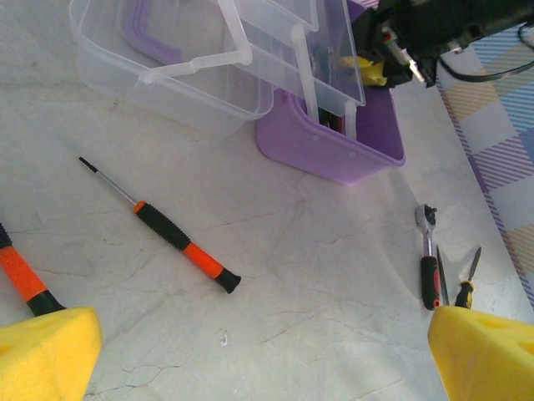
Under the rule 'ignore the black-orange screwdriver @ column 179, row 238 unless it is the nearer of it and the yellow-handled screwdriver @ column 465, row 289 to the lens', is the black-orange screwdriver @ column 179, row 238 ignored?
no
If the image were cropped to keep only x < width / 2, would the red-handled ratchet @ column 427, row 251 be cut out?
yes
After an up-down flip of the picture, where would the black-orange screwdriver @ column 179, row 238 sit relative to the yellow-handled screwdriver @ column 465, row 289: left or right?
left
Moving the center of a region of interest from the red-handled ratchet @ column 427, row 251 over to the black-orange screwdriver @ column 179, row 238, is the horizontal move to the left or right?
left
Would the lens need a longer focus distance for the black-orange screwdriver @ column 179, row 238 than for the yellow-handled screwdriver @ column 465, row 289?
no
